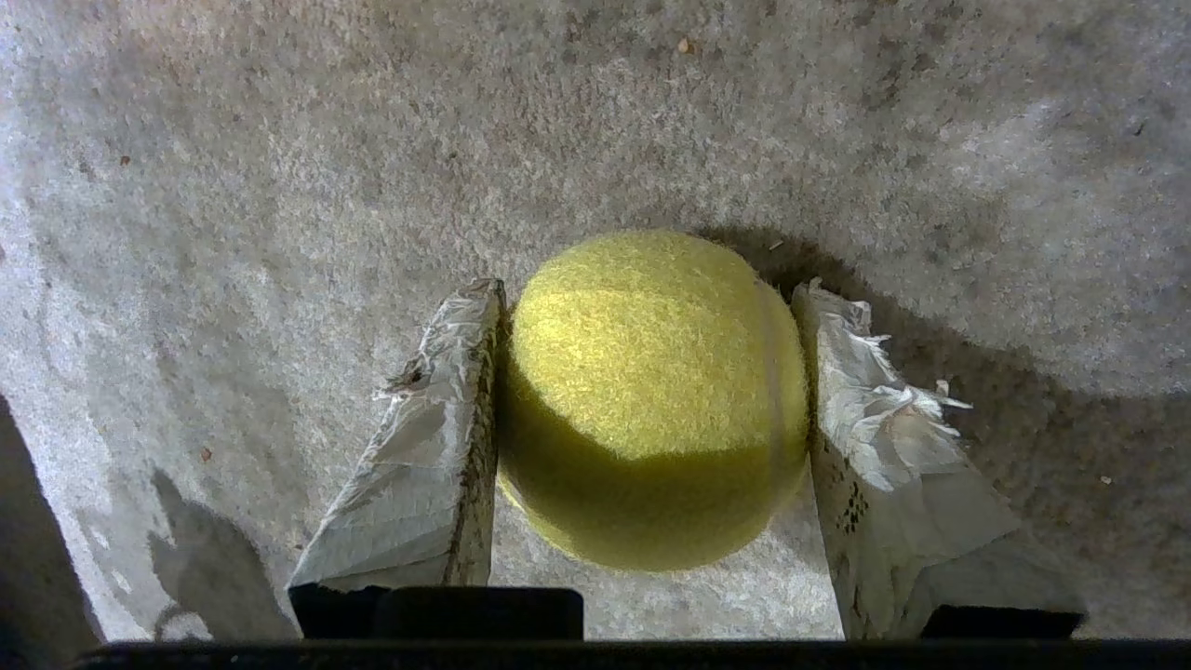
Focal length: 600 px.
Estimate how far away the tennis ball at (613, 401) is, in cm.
10.6
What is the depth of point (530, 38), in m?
0.138
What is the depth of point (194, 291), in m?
0.243
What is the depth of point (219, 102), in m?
0.197
